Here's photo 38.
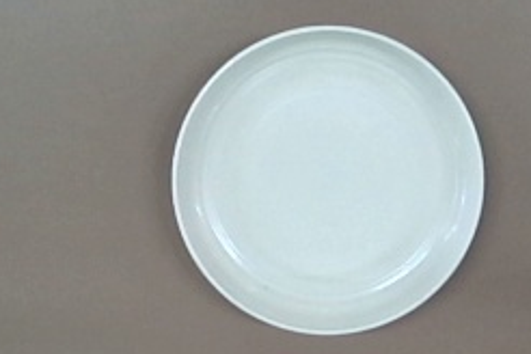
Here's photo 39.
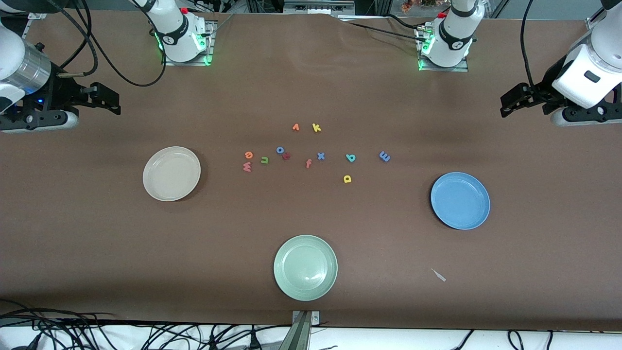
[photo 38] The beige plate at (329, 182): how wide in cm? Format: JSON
{"value_cm": 19.9}
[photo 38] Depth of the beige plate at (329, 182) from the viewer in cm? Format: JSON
{"value_cm": 55.2}
